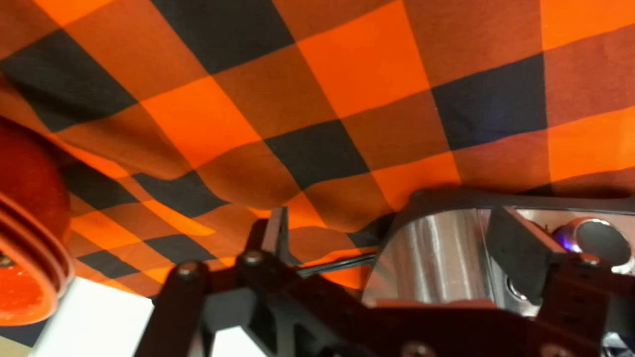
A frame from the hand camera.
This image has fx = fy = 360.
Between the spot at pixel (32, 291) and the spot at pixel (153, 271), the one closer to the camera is the spot at pixel (32, 291).
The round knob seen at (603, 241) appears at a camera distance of 6 in.
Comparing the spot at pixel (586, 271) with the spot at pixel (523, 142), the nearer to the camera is the spot at pixel (586, 271).
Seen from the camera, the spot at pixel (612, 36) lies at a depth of 5 in.
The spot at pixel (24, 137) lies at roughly 7 in from the camera.
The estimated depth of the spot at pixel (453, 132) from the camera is 6 in.
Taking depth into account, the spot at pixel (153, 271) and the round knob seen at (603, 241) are 12 in apart.
